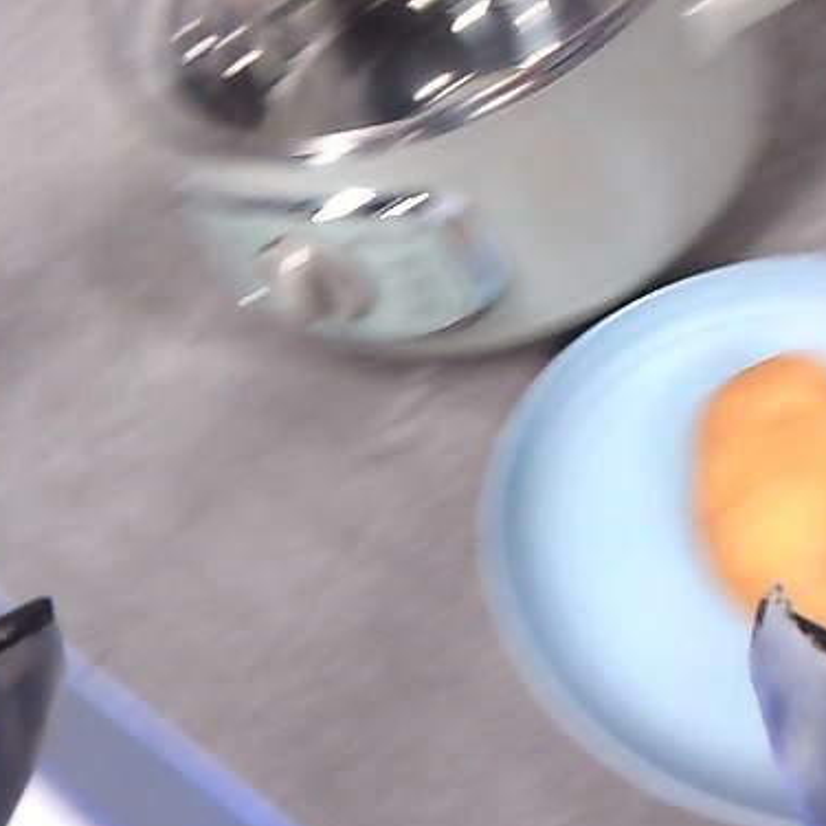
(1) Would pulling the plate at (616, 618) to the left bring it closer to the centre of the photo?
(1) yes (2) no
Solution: (1) yes
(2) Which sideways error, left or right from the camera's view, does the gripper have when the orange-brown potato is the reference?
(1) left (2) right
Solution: (1) left
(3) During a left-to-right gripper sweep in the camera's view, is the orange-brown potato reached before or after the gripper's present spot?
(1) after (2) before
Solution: (1) after
